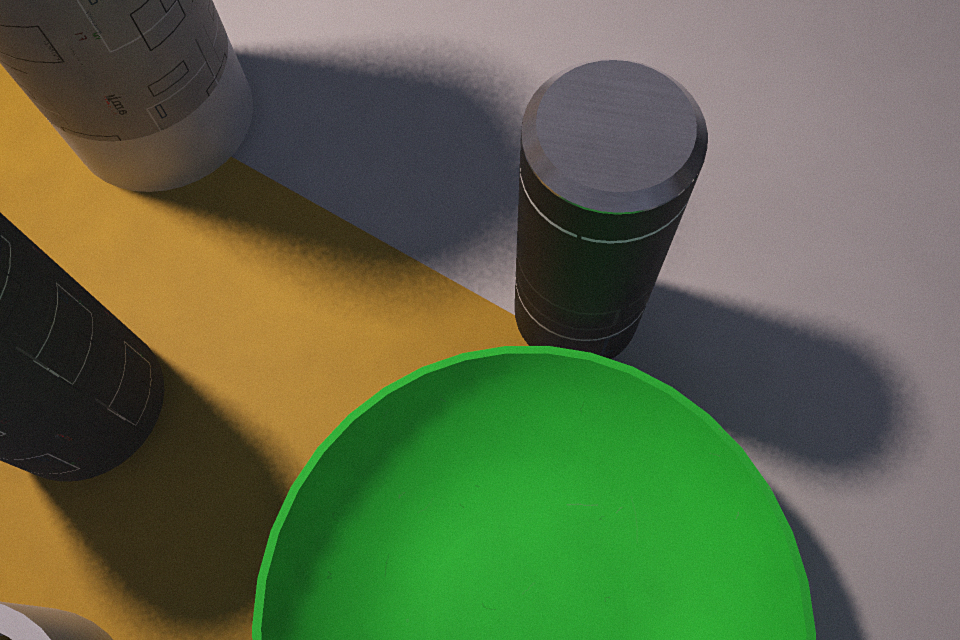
**Please report the distance between the lens and the can located at (600, 200). (Unit: millimetres)**
220 mm

**Range to the point at (719, 399)? (Unit: millimetres)**
336 mm

**I want to know how far the point at (167, 334) is from the camera. (Unit: millimetres)**
351 mm

**Range to the point at (104, 438)? (Unit: millimetres)**
301 mm

